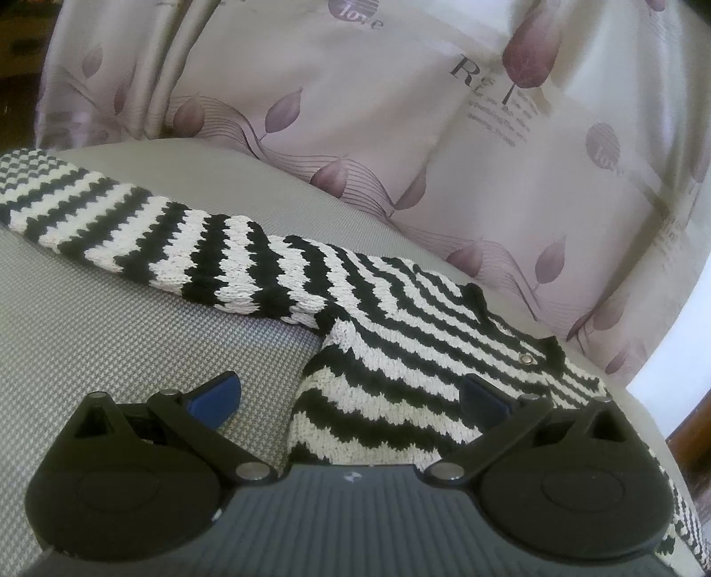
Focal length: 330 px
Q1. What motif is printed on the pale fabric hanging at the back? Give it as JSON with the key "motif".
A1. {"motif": "leaves with wavy lines and some lettering"}

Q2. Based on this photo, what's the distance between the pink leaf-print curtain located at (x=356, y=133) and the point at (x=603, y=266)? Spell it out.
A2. Fifty centimetres

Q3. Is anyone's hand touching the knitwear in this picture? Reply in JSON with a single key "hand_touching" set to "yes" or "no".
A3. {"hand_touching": "no"}

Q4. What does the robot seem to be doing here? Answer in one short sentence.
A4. It seems to be handling a knitted garment laid out on a grey surface, perhaps to fold it.

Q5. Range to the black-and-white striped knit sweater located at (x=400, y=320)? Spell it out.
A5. Twenty-six centimetres

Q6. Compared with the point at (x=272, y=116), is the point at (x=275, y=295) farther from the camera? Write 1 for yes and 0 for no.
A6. 0

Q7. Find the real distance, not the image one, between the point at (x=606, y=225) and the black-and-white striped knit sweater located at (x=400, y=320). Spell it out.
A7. Forty-eight centimetres

